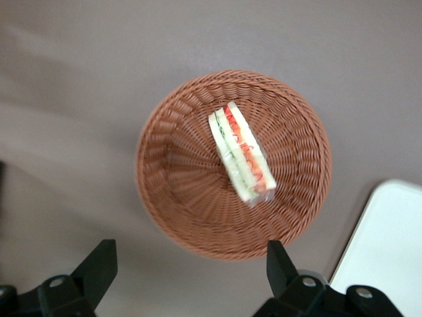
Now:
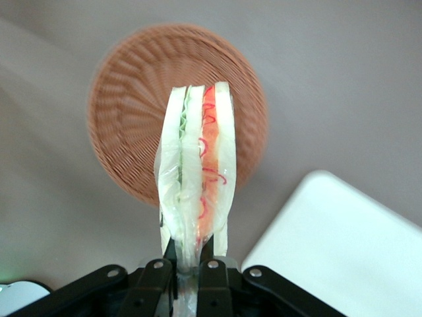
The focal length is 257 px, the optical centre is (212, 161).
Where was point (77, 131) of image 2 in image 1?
[122, 201]
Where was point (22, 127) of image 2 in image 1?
[63, 210]
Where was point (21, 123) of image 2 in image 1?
[61, 207]
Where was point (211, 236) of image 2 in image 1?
moved
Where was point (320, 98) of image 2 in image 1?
[368, 106]
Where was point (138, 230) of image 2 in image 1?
[208, 284]
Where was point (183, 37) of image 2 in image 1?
[223, 84]
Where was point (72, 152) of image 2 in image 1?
[121, 223]
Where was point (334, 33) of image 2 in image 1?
[369, 39]
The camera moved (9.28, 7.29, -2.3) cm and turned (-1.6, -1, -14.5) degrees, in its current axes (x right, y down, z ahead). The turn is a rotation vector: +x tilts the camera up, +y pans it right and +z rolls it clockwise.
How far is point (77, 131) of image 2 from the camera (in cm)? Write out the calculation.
In image 1: (122, 201)
Lens distortion: small
Without the rotation = (122, 201) rotated by (1.6, 1, 14.5) degrees = (121, 171)
Parallax in x = 121 - 77 = 44 px
Pixels from centre = 121 - 212 = -91 px
Depth = (focal length · move right - pixels from centre · move ahead) / parallax = (257 · 9.28 - (-91) · (-2.3)) / 44 = (2384.96 - 209.3) / 44 = 2175.66 / 44 = 49.4 cm
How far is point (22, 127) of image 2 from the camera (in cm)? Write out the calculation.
In image 1: (63, 210)
Lens distortion: small
Without the rotation = (63, 210) rotated by (1.6, 1, 14.5) degrees = (63, 165)
Parallax in x = 63 - 22 = 41 px
Pixels from centre = 63 - 212 = -149 px
Depth = (focal length · move right - pixels from centre · move ahead) / parallax = (257 · 9.28 - (-149) · (-2.3)) / 41 = (2384.96 - 342.7) / 41 = 2042.26 / 41 = 49.8 cm
